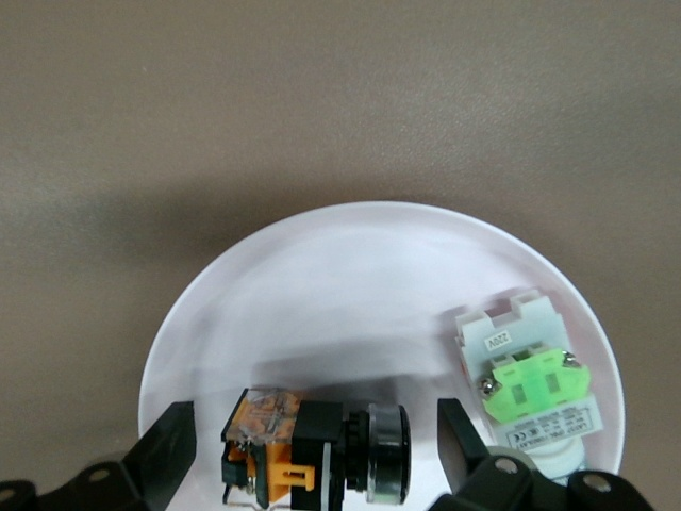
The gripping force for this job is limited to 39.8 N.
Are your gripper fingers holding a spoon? No, there's no spoon.
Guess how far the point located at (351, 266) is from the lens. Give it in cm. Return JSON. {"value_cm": 15.9}
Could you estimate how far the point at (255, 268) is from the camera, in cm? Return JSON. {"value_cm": 15.7}
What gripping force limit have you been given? 39.8 N
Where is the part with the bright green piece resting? It is resting on the right side of the white plate.
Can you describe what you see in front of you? I see a round white plate on a plain brownish surface, with two electrical-looking parts on it. One is black and orange with a clear cover and a round end, and the other is white and bright green with printed labels. My black gripper fingers show at the bottom of the view.
